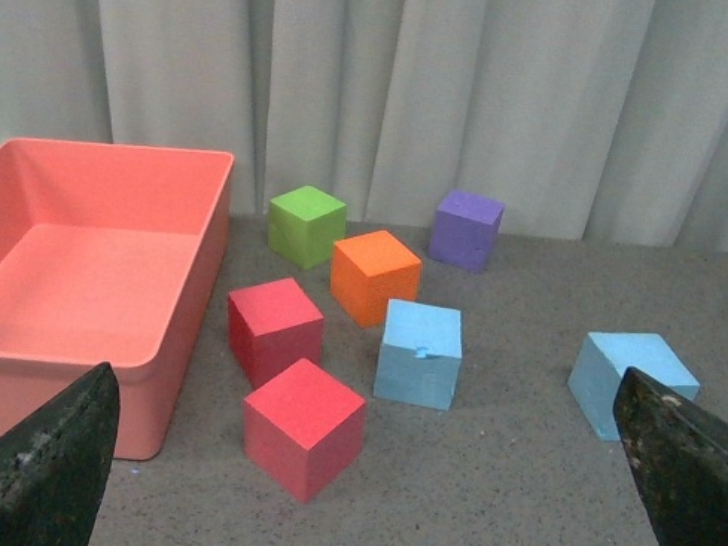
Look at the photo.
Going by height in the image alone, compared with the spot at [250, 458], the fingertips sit higher.
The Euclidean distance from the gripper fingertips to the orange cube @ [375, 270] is 43.3 cm.
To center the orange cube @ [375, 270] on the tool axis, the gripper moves 5.1 cm right and 19.2 cm down.
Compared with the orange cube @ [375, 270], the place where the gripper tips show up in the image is lower.
